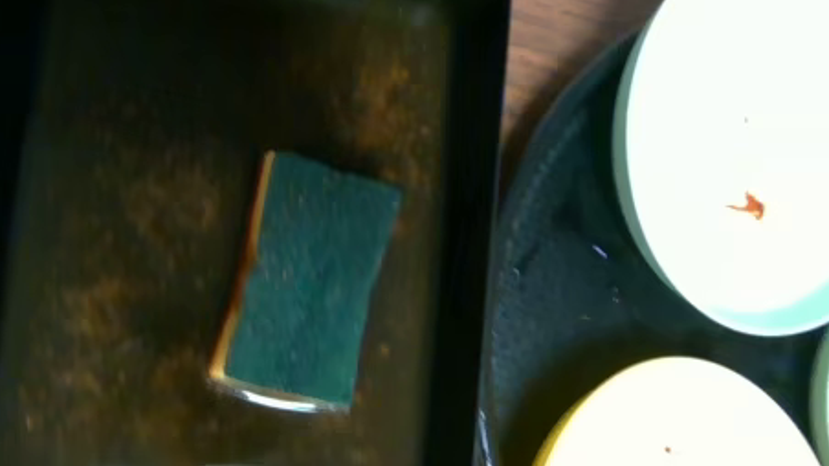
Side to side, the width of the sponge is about 1.9 in.
